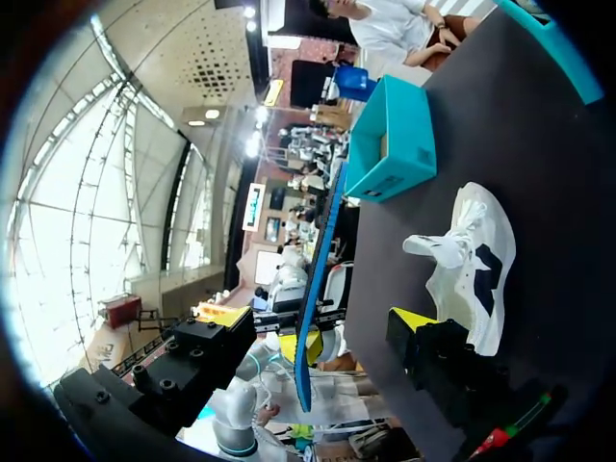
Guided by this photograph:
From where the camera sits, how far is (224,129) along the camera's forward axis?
5743mm

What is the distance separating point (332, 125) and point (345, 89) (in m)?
2.404

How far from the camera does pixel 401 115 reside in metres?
0.407

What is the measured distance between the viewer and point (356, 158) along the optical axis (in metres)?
0.764

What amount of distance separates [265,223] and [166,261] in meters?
3.646

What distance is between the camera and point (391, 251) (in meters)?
0.621

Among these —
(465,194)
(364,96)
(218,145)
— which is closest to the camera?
(465,194)

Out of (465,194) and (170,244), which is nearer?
(465,194)

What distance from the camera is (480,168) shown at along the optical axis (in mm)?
277

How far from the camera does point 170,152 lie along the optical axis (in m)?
4.789

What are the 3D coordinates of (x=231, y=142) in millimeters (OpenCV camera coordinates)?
(-3169, -3303, 6098)

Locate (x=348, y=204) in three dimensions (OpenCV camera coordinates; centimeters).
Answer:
(30.0, -35.2, 218.7)

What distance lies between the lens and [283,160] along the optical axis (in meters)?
6.422

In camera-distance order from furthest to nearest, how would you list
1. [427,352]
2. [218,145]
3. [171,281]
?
[218,145] > [171,281] > [427,352]

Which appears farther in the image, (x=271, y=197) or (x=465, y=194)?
(x=271, y=197)

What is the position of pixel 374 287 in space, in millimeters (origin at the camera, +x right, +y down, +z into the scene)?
(194, 184, 705)

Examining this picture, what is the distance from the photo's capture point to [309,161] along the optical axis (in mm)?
5133

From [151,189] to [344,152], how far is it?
5.477 m

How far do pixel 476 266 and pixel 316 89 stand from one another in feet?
21.671

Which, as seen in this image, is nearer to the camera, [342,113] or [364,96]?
[364,96]

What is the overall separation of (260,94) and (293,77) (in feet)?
4.467

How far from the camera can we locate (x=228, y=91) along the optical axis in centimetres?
498.9

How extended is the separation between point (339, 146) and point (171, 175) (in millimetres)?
5370
